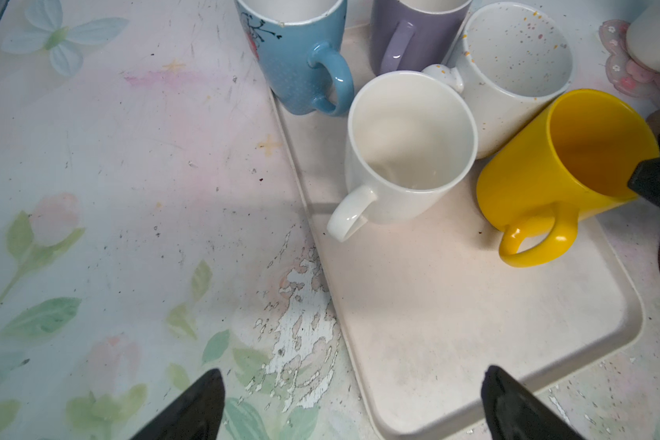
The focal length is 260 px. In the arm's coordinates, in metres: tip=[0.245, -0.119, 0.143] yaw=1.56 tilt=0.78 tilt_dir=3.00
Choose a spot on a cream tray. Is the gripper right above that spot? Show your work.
Cream tray: pixel (474, 315)
Where the gripper would land: (333, 334)
Gap right in the image ≈ 0.126 m
Gap up in the image ≈ 0.013 m
Image right, in the arm's axes = (cos(yaw), sin(yaw)) = (cos(1.56), sin(1.56)) = (0.011, 1.000)
Image up, in the arm's axes = (-sin(yaw), cos(yaw)) = (-1.000, 0.011)
Move = gap right × image right + gap up × image up = 0.126 × (0.011, 1.000) + 0.013 × (-1.000, 0.011) = (-0.012, 0.126) m
New position = tip + move = (0.245, -0.119) + (-0.012, 0.126) = (0.233, 0.007) m
Distance to move = √((-0.012)² + 0.126²) = 0.127 m
Lined up (within 0.02 m)? 0.127 ≥ 0.02, so no
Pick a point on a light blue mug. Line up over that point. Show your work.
Light blue mug: pixel (295, 62)
Where the gripper would land: (333, 334)
Gap right in the image ≈ -0.036 m
Gap up in the image ≈ 0.187 m
Image right, in the arm's axes = (cos(yaw), sin(yaw)) = (cos(1.56), sin(1.56)) = (0.011, 1.000)
Image up, in the arm's axes = (-sin(yaw), cos(yaw)) = (-1.000, 0.011)
Move = gap right × image right + gap up × image up = -0.036 × (0.011, 1.000) + 0.187 × (-1.000, 0.011) = (-0.187, -0.034) m
New position = tip + move = (0.245, -0.119) + (-0.187, -0.034) = (0.058, -0.153) m
Distance to move = √((-0.187)² + (-0.034)²) = 0.190 m
Lined up to begin with (within 0.02 m)? 0.190 ≥ 0.02, so no
